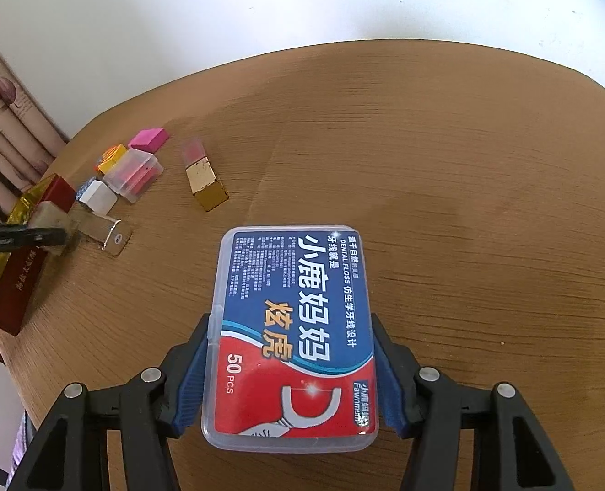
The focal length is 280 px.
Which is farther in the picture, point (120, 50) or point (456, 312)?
point (120, 50)

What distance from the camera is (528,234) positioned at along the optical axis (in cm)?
12.7

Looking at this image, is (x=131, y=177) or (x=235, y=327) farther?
(x=131, y=177)

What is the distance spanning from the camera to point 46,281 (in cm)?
23.8

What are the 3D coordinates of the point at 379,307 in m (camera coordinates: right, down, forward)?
(0.038, 0.030, 0.133)

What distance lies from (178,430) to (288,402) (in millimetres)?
37

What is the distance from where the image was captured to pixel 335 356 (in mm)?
92

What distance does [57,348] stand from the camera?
0.176 m

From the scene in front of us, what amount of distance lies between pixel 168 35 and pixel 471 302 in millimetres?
638

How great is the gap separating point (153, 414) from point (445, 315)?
0.126 m

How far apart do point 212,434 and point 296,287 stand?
63 millimetres

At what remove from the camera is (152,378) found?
0.069 meters

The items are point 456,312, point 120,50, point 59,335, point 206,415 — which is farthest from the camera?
point 120,50

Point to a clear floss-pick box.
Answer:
[293,334]

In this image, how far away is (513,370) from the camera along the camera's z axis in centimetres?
9.5

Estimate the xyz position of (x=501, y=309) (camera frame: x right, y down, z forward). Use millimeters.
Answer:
(100, 32, 113)

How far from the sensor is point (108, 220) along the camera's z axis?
0.218 meters

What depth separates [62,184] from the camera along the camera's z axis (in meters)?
0.297
